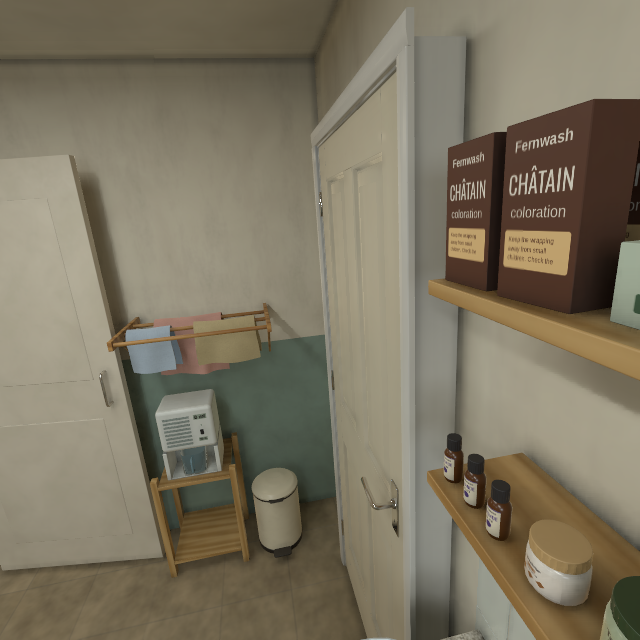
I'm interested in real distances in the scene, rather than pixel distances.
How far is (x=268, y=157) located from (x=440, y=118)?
1.337m

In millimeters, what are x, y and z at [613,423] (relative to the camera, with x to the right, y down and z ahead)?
(350, 124, 447)

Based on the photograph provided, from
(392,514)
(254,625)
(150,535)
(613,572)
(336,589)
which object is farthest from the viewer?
(150,535)

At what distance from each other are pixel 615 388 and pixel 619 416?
33mm

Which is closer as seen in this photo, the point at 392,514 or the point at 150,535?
the point at 392,514

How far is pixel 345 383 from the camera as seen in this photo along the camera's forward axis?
4.704ft

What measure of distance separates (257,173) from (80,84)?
2.674ft

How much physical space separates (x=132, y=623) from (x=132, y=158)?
7.037ft

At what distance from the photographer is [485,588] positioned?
782mm

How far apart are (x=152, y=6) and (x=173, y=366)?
52.79 inches

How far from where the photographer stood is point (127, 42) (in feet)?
4.857

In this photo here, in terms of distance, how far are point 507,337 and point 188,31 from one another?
1612mm

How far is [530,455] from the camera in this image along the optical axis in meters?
0.599

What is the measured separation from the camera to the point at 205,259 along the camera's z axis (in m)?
1.893

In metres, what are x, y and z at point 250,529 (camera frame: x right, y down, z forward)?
(-0.410, 1.234, 2.206)

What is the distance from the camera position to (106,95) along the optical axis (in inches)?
64.61

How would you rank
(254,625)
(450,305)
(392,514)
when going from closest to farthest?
(450,305) → (392,514) → (254,625)

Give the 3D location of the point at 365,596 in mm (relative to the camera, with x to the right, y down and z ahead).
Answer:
(185, 1127, 1526)

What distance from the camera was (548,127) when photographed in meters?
0.304

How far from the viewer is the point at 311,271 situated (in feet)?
6.595

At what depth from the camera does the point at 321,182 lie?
141.0 cm

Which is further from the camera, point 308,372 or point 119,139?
point 308,372

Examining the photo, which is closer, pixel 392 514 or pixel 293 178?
pixel 392 514
